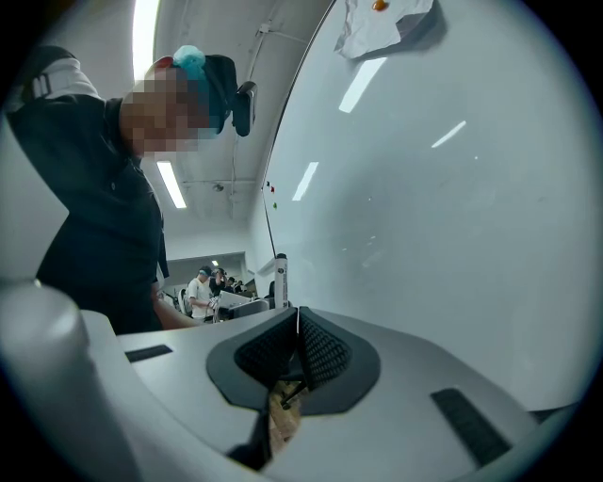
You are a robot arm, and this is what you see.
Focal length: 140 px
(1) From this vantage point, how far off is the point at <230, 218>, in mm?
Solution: Approx. 3631 millimetres
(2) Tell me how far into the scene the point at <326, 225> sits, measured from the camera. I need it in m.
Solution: Approx. 0.375 metres
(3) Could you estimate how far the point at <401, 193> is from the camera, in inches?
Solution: Approx. 7.3 inches
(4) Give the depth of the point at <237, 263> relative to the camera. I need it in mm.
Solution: Approx. 4286 millimetres
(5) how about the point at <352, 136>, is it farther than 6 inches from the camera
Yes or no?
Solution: Yes
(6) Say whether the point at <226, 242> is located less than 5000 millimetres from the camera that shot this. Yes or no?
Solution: Yes
